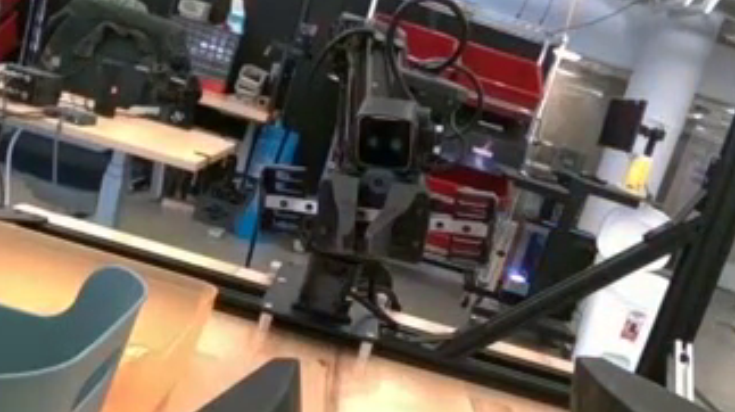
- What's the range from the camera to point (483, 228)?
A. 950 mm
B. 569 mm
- B
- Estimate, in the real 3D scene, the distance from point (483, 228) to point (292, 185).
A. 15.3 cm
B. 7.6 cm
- A
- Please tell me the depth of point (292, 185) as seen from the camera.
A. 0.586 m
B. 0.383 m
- A
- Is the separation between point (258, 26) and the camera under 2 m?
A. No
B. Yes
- A
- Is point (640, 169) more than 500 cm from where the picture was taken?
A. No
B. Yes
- A
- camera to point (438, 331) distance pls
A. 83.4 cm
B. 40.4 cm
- A
